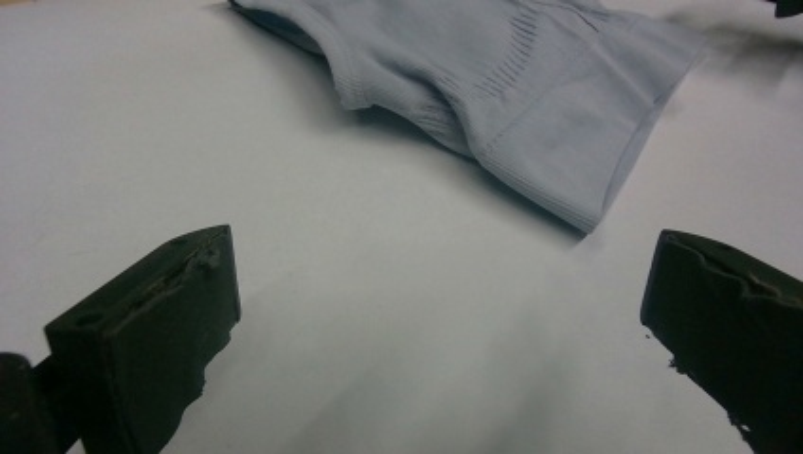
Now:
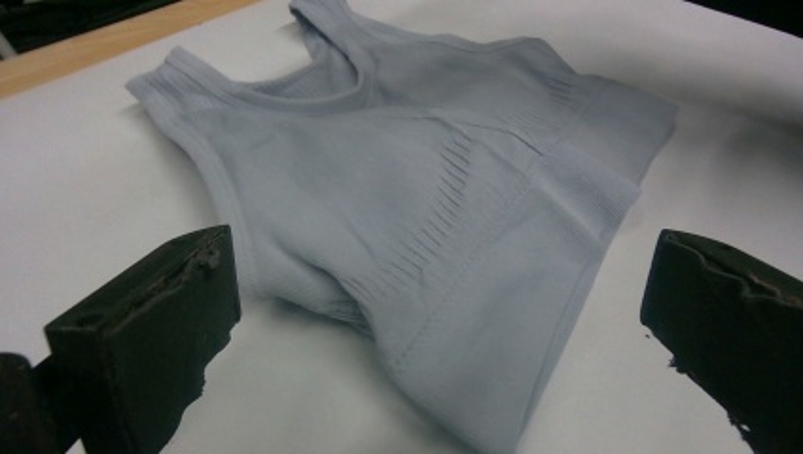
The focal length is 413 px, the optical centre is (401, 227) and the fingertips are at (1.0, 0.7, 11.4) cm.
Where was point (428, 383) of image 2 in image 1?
[519, 160]
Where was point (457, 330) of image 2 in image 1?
[537, 134]
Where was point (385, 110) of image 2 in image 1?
out of view
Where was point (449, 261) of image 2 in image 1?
[525, 91]
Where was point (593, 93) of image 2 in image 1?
[631, 20]
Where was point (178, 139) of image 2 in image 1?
[265, 6]
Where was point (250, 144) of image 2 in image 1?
[342, 2]
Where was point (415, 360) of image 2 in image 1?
[505, 144]
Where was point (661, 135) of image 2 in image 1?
[695, 53]
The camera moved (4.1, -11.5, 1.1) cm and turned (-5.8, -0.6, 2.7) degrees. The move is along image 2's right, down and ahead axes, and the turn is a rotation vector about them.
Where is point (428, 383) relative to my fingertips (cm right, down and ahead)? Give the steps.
Match in image 1: (519, 160)
Lens distortion: small
Without the rotation = (519, 160) rotated by (5.8, 0.6, -2.7) degrees = (522, 110)
Disparity in y = 110 - 383 = -273 px
Pixels from centre = 110 - 227 = -117 px
Depth = (focal length * move down - pixels from centre * move ahead) / disparity = (413 * (-11.5) - (-117) * 1.1) / (-273) = (-4749.5 - (-128.7)) / (-273) = -4620.8 / (-273) = 16.9 cm
Right of the camera = (x - centre x) * depth / focal length = (428 - 401) * 16.9 / 413 = 1.1 cm
Down from the camera = (y - centre y) * depth / focal length = (383 - 227) * 16.9 / 413 = 6.4 cm
From the fingertips = (right, down, depth) - fingertips = (1.1, 6.4, 16.9) - (1.0, 0.7, 11.4) = (0.1, 5.7, 5.5) cm
Between the fingers? no
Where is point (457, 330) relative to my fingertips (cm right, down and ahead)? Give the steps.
Match in image 1: (537, 134)
Lens distortion: small
Without the rotation = (537, 134) rotated by (5.8, 0.6, -2.7) degrees = (540, 82)
Disparity in y = 82 - 330 = -248 px
Pixels from centre = 82 - 227 = -145 px
Depth = (focal length * move down - pixels from centre * move ahead) / disparity = (413 * (-11.5) - (-145) * 1.1) / (-248) = (-4749.5 - (-159.5)) / (-248) = -4590 / (-248) = 18.5 cm
Right of the camera = (x - centre x) * depth / focal length = (457 - 401) * 18.5 / 413 = 2.5 cm
Down from the camera = (y - centre y) * depth / focal length = (330 - 227) * 18.5 / 413 = 4.6 cm
From the fingertips = (right, down, depth) - fingertips = (2.5, 4.6, 18.5) - (1.0, 0.7, 11.4) = (1.5, 3.9, 7.1) cm
Between the fingers? no
